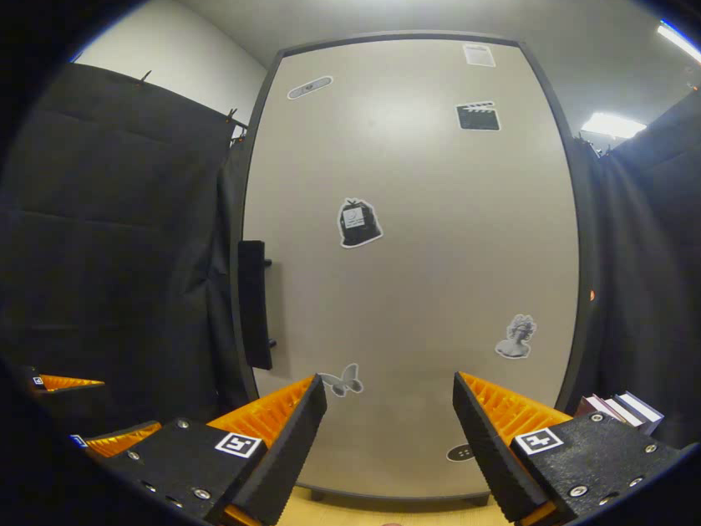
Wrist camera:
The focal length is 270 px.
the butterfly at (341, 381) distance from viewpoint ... 10.7 inches.
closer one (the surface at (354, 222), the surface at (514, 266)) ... The surface at (514, 266).
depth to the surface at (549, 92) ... 7.6 inches.
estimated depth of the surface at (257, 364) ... 10.0 inches.
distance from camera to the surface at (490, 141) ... 8.8 inches.
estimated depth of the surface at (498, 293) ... 8.8 inches.
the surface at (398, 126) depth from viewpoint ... 9.9 inches.
